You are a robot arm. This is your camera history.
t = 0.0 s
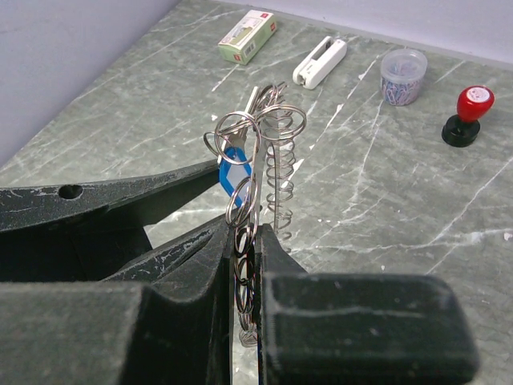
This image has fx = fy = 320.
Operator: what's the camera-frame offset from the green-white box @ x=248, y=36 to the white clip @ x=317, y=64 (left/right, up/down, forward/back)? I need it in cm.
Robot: Right by 11.4cm, then down by 7.6cm, then back by 6.2cm.
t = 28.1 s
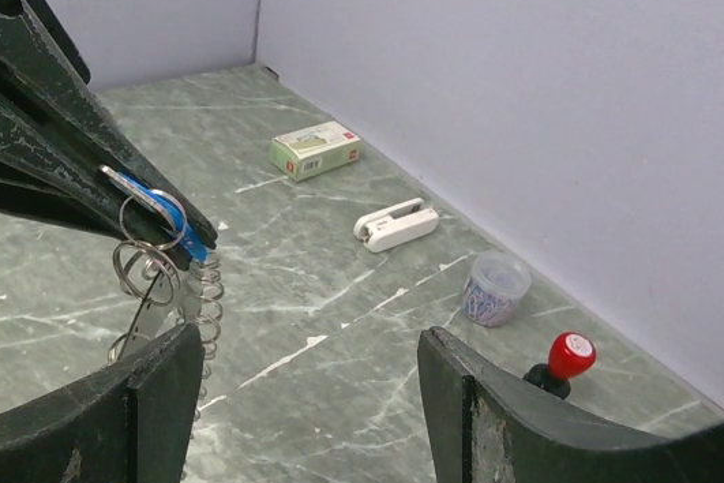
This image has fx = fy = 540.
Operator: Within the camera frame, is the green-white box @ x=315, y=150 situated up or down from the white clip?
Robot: Up.
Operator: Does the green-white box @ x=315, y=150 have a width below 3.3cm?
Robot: No.
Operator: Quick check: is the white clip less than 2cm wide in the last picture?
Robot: No.
